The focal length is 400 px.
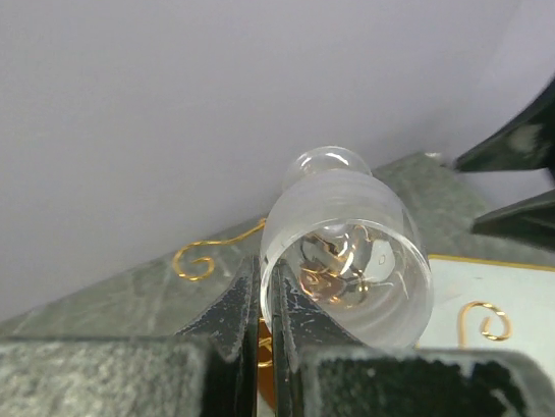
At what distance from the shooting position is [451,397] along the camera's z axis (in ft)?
0.10

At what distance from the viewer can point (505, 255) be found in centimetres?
82.2

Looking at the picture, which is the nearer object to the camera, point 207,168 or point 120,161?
point 120,161

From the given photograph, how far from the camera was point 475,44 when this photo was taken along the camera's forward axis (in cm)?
79.4

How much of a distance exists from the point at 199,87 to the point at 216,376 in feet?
1.77

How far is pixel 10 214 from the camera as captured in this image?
517 mm

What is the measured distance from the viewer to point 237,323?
8.5 cm

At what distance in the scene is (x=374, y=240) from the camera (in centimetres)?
17.3

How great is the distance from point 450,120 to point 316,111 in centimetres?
46.2

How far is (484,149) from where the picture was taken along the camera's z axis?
0.35 meters

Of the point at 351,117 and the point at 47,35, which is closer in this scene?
the point at 47,35

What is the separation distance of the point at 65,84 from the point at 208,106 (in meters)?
0.19

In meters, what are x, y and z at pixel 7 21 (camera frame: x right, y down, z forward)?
(-0.257, -0.177, 0.375)

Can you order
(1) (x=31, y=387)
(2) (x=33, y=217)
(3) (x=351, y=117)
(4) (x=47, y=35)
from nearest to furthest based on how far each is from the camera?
(1) (x=31, y=387) < (4) (x=47, y=35) < (2) (x=33, y=217) < (3) (x=351, y=117)

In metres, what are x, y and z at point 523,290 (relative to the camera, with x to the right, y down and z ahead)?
(0.387, 0.128, 0.623)

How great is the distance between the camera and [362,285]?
17.3 centimetres

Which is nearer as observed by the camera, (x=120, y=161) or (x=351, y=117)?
(x=120, y=161)

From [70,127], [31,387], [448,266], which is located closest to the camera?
[31,387]

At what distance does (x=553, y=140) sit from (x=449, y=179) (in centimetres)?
64.6

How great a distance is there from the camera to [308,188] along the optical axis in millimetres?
162

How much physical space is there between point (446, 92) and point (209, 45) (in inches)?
23.26

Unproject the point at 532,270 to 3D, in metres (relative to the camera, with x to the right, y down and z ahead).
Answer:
(0.402, 0.098, 0.628)

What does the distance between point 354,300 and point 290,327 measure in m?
0.10
